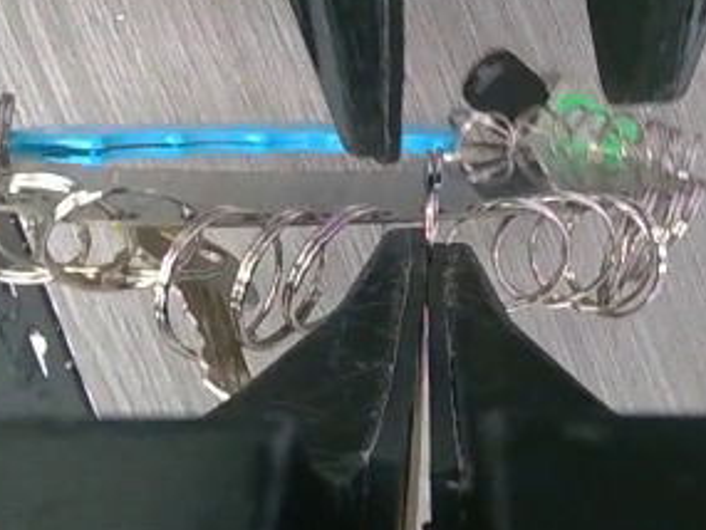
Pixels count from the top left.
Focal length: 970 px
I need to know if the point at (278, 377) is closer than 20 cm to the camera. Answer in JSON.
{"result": true}
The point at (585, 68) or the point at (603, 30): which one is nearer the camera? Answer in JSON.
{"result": "point at (603, 30)"}
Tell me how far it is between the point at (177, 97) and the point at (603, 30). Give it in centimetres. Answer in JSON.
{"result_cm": 24.4}
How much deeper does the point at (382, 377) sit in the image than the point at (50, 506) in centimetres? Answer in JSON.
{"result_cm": 5.6}
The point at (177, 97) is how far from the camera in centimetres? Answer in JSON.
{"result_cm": 35.2}
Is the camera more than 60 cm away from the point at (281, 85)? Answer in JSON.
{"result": false}
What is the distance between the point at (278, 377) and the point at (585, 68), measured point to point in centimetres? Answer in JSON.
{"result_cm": 29.6}
